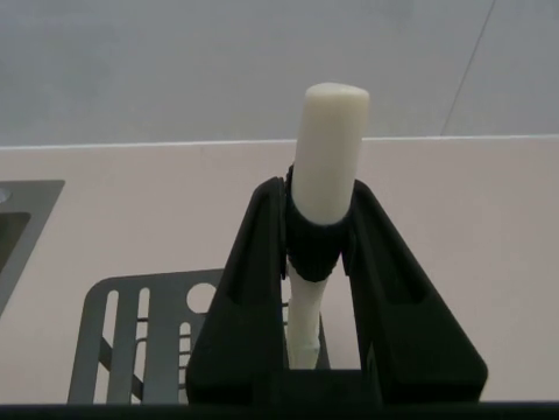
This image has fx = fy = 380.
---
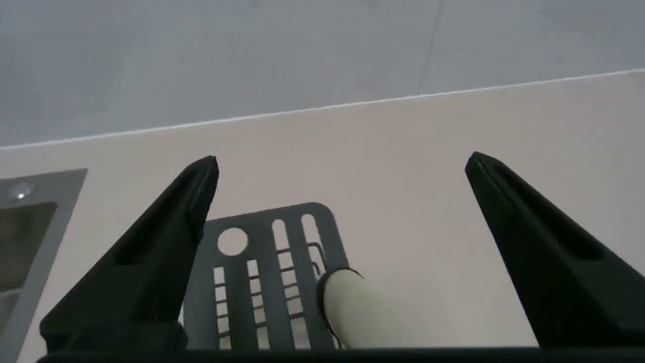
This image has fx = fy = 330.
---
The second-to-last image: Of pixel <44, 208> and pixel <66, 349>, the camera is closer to pixel <66, 349>.
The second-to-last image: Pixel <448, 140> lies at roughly 0.553 metres from the camera.
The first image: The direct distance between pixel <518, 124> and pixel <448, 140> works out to 0.103 metres.
